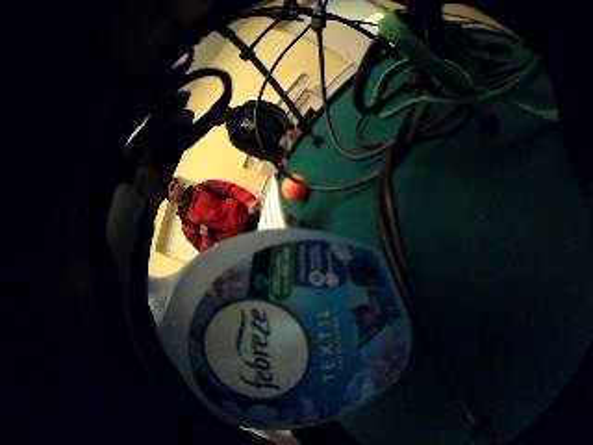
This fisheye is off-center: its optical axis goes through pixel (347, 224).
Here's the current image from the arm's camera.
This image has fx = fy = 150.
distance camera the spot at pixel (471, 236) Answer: 7.6 cm, roughly.
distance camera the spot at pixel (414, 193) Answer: 12.2 cm, roughly.
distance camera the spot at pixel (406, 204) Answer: 12.6 cm, roughly.
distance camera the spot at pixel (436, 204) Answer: 10.2 cm, roughly.
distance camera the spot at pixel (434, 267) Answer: 9.2 cm, roughly.
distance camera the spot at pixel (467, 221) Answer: 8.0 cm, roughly.
